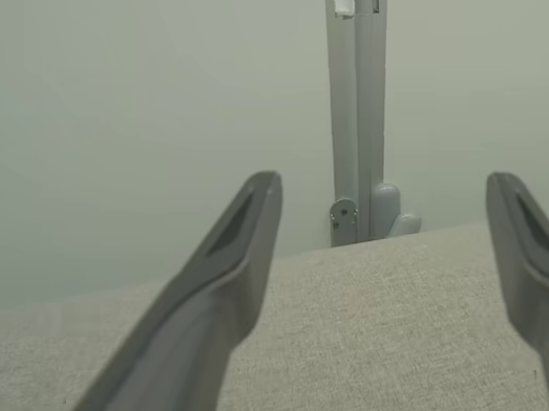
(1) Would you say pixel column 232, row 74 lies more than 100 cm from where the camera is?
Solution: no
(2) hey which is further back, pixel column 320, row 2 or pixel column 222, row 333
Solution: pixel column 320, row 2
(3) Identify whichever of pixel column 323, row 180 and pixel column 133, row 405 lies farther from the camera.
Solution: pixel column 323, row 180
(4) closer one? pixel column 349, row 324 / pixel column 452, row 6
Solution: pixel column 349, row 324
(5) What's the distance between pixel column 452, row 6 and pixel column 320, row 2 (cm)?
Solution: about 16.0 cm
